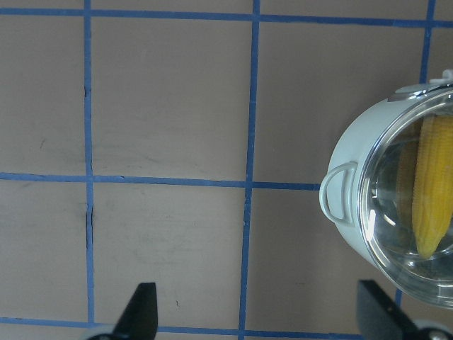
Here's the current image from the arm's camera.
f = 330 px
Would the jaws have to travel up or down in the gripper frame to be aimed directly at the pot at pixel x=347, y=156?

Move up.

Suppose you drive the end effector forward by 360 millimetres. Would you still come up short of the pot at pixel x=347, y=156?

no

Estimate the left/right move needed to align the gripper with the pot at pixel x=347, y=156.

Best guess: 132 millimetres to the right.

